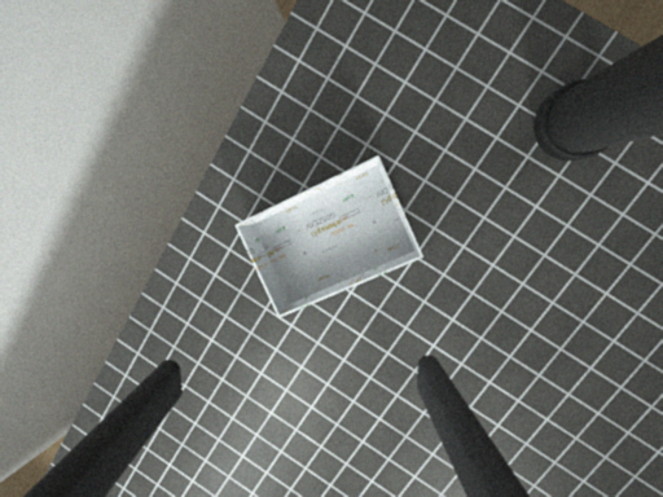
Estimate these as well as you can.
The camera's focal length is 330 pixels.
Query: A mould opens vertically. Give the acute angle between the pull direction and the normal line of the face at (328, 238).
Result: 0 degrees
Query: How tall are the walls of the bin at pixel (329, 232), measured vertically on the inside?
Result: 53 mm
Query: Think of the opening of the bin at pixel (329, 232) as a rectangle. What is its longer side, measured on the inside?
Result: 190 mm
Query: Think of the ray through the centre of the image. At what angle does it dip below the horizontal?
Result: 80 degrees
